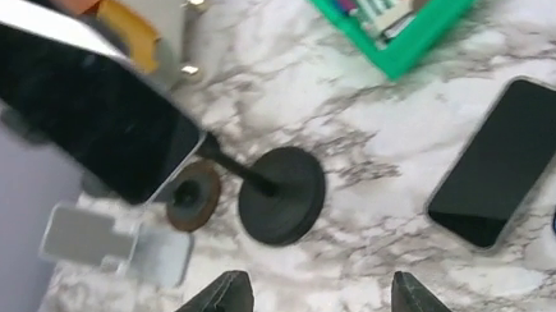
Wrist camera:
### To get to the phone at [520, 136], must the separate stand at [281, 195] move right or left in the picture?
right

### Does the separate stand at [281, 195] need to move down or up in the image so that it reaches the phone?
up

